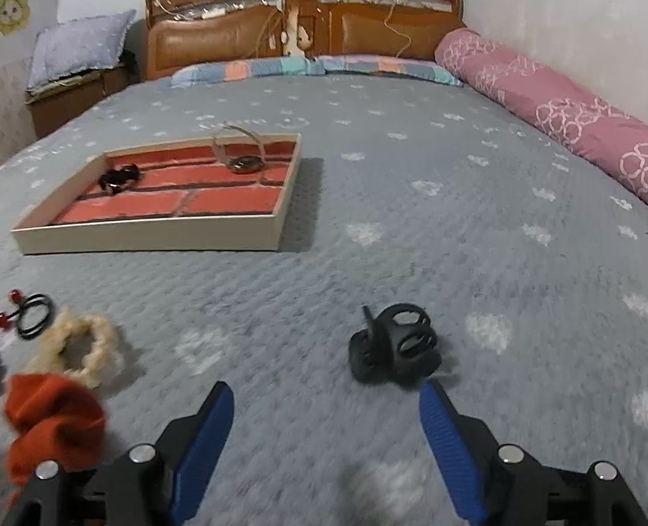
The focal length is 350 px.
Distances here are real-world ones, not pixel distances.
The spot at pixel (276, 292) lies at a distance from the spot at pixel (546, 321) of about 20.9cm.
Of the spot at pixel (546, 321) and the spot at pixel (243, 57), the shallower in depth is the spot at pixel (546, 321).
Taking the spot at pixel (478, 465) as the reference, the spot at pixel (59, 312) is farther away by 16.7cm.
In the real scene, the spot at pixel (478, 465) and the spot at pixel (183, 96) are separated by 130.6cm, point to point.
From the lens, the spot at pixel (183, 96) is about 107.3cm away.
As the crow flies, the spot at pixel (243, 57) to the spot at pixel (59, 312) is 174.0cm.
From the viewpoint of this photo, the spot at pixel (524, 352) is 20.5cm away.
